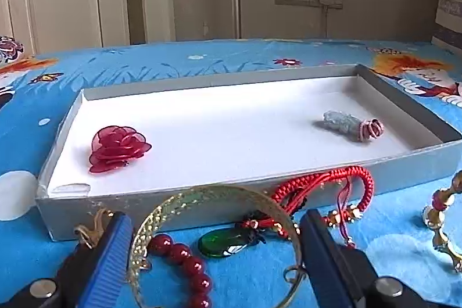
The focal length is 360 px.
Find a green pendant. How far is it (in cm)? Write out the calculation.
Location: (222, 242)
Edges: (198, 247), (261, 235)
Size in pixels = √((261 - 198)² + (247 - 235)²) = 64 px
Actual size ≈ 3.6 cm
Distance = focal length · actual size / size in pixels = 360 · 3.6 / 64 = 20.2 cm
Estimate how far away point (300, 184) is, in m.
0.19
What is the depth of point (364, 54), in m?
0.52
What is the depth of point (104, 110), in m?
0.33
